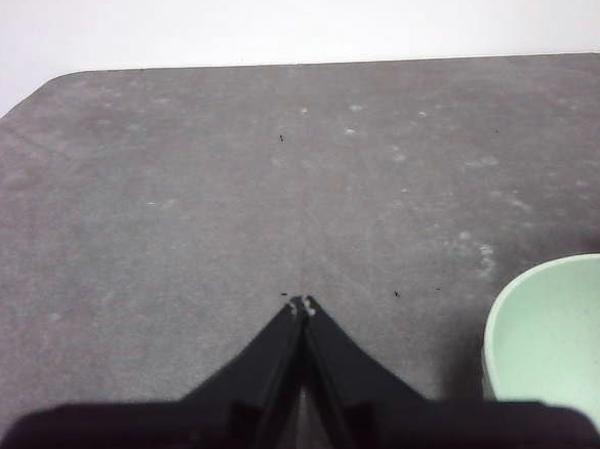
please estimate depth for point (51, 220)
Measure in centimetres. Tell me briefly.

Point (51, 220) sits 39.5 centimetres from the camera.

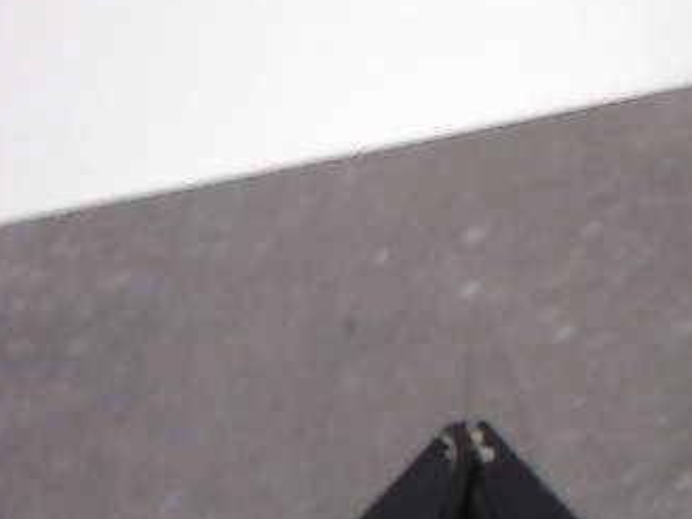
please estimate depth for point (517, 473)
Measure in centimetres. Tell me briefly.

Point (517, 473) sits 11.1 centimetres from the camera.

